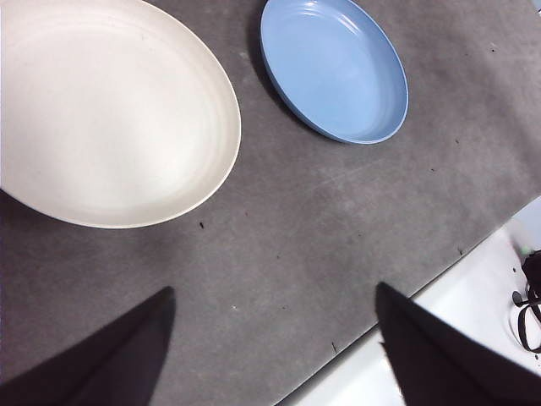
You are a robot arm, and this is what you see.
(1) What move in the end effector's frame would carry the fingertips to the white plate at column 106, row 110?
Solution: 13.8 cm to the left / 3.3 cm up / 21.1 cm forward
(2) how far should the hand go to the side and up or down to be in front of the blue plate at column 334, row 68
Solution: 6.7 cm to the right / 6.2 cm up
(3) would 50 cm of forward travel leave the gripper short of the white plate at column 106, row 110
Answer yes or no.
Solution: No
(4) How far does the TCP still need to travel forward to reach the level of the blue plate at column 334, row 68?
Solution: Approximately 38.0 cm
